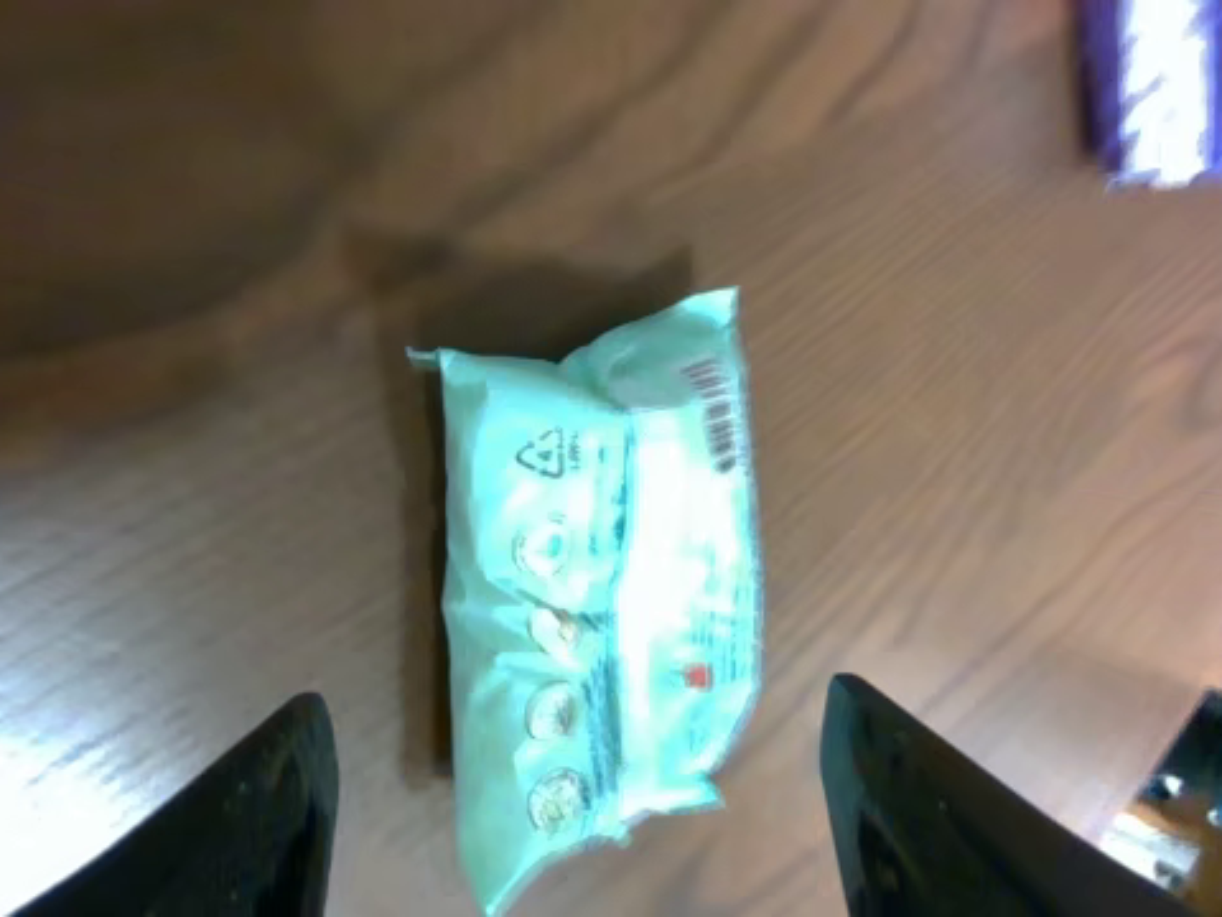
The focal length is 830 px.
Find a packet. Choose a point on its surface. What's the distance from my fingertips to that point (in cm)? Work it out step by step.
Where the fingertips would meet: pixel (558, 758), depth ≈ 9.5 cm
Packet: pixel (604, 543), depth ≈ 15.6 cm
Ahead = object depth − fingertip depth = 15.6 − 9.5 = 6.1 cm
Right of the fingertips ≈ 0.9 cm
Down from the fingertips ≈ -1.8 cm
Distance = √(ahead² + right² + down²) = √(6.1² + 0.9² + (-1.8)²) = 6.4 cm
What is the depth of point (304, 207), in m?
0.14
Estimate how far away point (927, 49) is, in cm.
24.1
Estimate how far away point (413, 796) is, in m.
0.18
